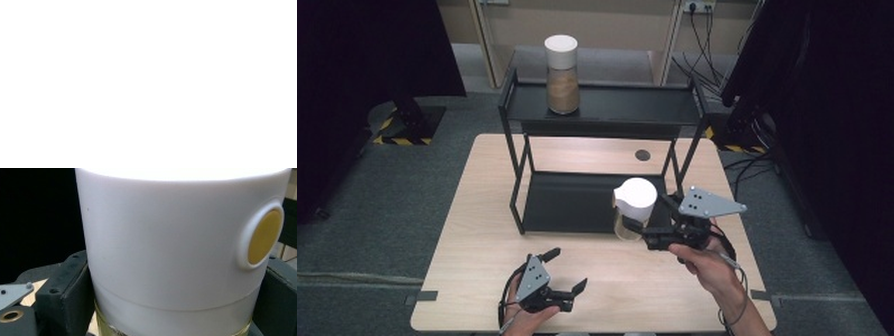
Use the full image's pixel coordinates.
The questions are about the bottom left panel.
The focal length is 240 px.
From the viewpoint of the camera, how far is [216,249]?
5.1 cm

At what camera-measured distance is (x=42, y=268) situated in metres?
1.349

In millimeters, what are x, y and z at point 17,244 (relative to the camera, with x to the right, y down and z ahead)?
(-664, -37, 1231)

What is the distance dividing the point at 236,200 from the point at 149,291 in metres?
0.028

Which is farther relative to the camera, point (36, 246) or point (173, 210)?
point (36, 246)

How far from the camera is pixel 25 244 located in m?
1.248

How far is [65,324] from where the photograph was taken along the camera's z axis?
69mm

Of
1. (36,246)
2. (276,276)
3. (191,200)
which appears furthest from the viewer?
(36,246)

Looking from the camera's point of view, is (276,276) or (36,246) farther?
(36,246)

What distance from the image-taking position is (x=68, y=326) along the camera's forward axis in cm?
6.9

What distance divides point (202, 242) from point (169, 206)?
10 mm

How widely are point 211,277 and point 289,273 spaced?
0.124 feet

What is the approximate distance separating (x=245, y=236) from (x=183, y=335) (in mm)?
29

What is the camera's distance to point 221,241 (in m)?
0.050

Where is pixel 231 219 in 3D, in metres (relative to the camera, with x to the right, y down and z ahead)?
(0.016, -0.007, 0.048)

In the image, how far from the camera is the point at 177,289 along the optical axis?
0.184 feet

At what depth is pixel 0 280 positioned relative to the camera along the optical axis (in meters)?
1.268
